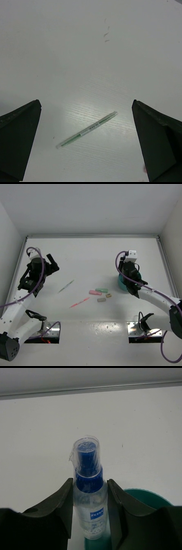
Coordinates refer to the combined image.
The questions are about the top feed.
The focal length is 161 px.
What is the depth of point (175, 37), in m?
0.480
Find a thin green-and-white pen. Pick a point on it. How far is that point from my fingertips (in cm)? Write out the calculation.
Where the fingertips would meet: pixel (85, 104), depth ≈ 14.9 cm
Thin green-and-white pen: pixel (87, 129), depth ≈ 35.2 cm
Ahead = object depth - fingertip depth = 35.2 - 14.9 = 20.3 cm
Right of the fingertips ≈ -0.5 cm
Down from the fingertips ≈ 8.2 cm
Total distance = sqrt(ahead^2 + right^2 + down^2) = sqrt(20.3^2 + (-0.5)^2 + 8.2^2) = 21.9 cm
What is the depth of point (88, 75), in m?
0.375
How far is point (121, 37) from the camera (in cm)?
42.1
